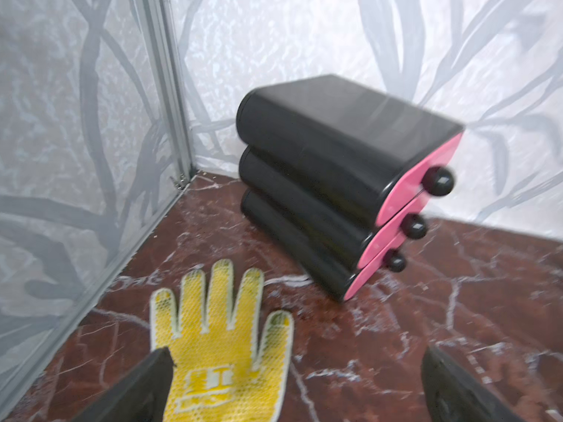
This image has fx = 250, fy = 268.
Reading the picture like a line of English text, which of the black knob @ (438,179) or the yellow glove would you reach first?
The yellow glove
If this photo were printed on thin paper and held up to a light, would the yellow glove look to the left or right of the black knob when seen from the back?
Right
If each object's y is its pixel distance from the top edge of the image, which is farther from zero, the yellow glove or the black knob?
The yellow glove
